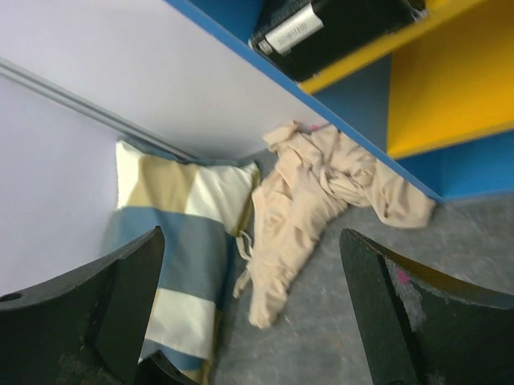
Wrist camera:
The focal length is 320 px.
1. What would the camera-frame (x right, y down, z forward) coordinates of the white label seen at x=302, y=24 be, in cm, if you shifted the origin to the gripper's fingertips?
3.1, -12.5, 4.4
